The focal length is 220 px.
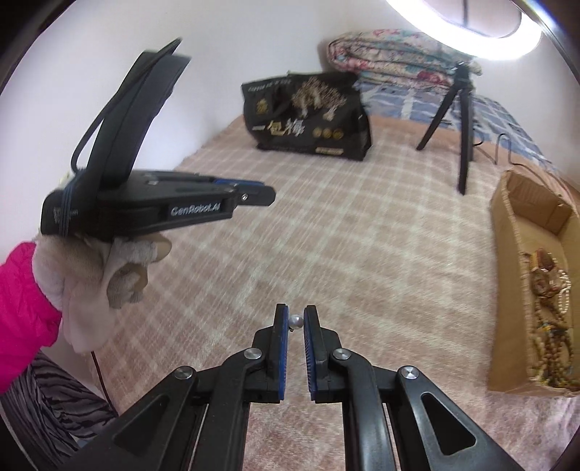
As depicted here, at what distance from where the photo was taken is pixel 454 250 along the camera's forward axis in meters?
0.20

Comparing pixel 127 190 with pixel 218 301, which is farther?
pixel 218 301

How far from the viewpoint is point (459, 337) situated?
14.5 cm

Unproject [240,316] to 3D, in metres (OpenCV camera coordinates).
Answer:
(-0.051, 0.063, 0.210)

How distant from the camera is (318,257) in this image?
9.10 inches

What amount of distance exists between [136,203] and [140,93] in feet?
0.18

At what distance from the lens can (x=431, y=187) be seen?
0.870 feet

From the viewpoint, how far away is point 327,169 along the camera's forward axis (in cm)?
33.2

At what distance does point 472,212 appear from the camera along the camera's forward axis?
0.729 feet

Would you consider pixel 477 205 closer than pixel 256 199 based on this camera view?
No

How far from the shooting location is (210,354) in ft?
0.62

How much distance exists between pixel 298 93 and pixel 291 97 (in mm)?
16

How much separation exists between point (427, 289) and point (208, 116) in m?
0.63

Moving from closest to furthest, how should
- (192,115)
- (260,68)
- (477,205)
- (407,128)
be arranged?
(477,205) < (407,128) < (192,115) < (260,68)

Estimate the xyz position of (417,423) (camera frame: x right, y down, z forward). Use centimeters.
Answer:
(3.4, 4.6, 3.9)

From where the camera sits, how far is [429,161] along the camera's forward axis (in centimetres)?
30.5

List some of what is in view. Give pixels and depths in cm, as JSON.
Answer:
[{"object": "checked blanket", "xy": [344, 236], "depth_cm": 24.3}]

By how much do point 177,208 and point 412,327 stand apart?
0.20 meters
